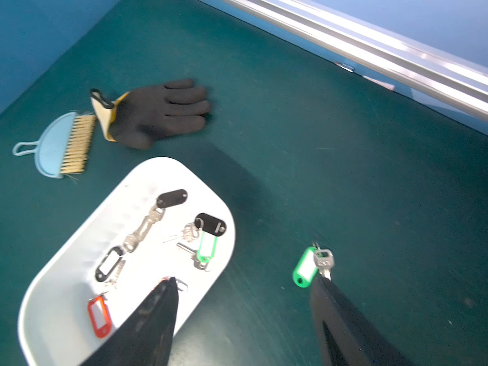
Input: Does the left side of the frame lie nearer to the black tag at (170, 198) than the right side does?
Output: yes
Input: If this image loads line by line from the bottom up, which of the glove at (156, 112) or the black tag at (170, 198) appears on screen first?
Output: the black tag
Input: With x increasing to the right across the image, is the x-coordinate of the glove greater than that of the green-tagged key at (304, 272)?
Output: no
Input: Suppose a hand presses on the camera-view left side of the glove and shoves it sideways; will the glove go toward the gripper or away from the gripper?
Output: toward the gripper
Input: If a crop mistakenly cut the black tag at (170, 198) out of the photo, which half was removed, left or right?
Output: left
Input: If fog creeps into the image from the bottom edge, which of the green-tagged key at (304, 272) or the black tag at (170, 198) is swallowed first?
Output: the green-tagged key
